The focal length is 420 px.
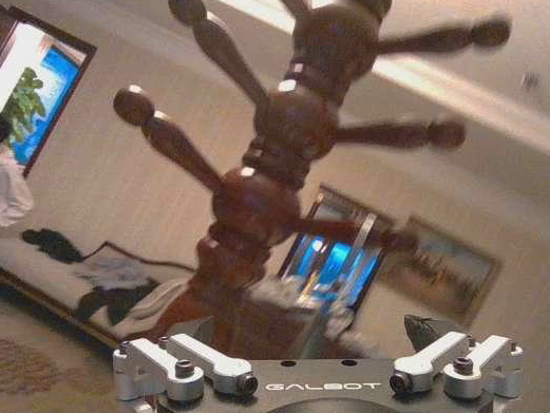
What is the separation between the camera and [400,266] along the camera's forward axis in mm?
3361

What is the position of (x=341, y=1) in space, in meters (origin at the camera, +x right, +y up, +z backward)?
(0.062, 0.189, -0.392)

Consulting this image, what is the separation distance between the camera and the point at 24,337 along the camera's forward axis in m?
2.69

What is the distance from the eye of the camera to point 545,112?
2290 millimetres

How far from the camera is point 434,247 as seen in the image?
11.001 ft

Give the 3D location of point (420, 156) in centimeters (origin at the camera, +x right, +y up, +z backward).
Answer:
(119.7, 40.5, -340.0)

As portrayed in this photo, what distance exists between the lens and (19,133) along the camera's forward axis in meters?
3.85

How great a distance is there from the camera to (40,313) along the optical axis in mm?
3119

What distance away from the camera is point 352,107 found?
330.5cm

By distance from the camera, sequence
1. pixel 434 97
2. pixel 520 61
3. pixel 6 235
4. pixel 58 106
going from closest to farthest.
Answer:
pixel 520 61 < pixel 434 97 < pixel 6 235 < pixel 58 106

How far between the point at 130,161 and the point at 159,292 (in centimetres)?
140.4

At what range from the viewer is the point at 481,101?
243.8cm

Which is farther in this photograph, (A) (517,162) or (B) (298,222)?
(A) (517,162)

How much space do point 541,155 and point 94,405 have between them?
3.07m

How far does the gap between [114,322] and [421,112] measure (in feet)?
8.10

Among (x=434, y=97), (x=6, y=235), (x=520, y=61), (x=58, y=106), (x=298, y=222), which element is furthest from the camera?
(x=58, y=106)

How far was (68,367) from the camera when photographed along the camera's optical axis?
2.61m

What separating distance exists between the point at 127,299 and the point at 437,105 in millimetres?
2430

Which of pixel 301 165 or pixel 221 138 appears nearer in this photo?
pixel 301 165

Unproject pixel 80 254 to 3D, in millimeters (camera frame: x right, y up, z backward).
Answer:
(-1681, -415, -3627)

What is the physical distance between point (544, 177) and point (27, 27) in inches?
178.30

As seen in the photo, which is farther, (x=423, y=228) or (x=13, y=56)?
(x=13, y=56)

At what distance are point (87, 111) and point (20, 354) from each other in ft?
7.22
